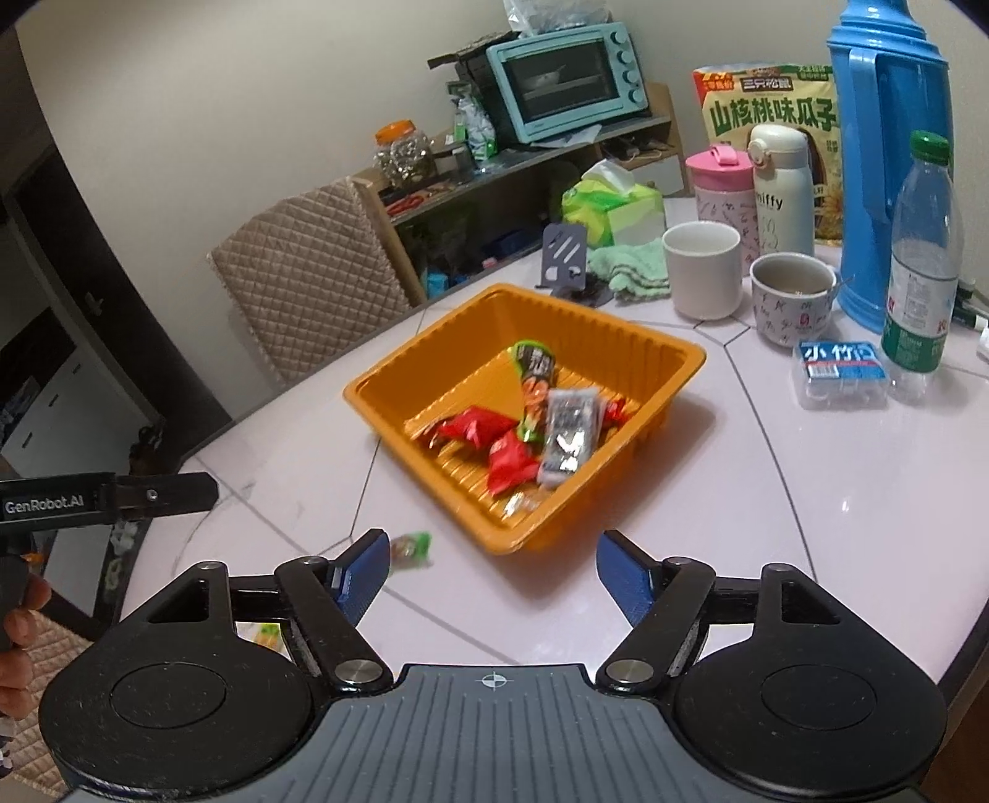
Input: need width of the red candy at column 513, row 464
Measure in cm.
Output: 4 cm.
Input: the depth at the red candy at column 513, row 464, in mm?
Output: 364 mm.
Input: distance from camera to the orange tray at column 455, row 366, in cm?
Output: 50 cm.
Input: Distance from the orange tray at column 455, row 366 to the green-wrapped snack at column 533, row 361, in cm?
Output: 10 cm.
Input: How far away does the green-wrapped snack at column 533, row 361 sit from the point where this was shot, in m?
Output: 0.43 m.
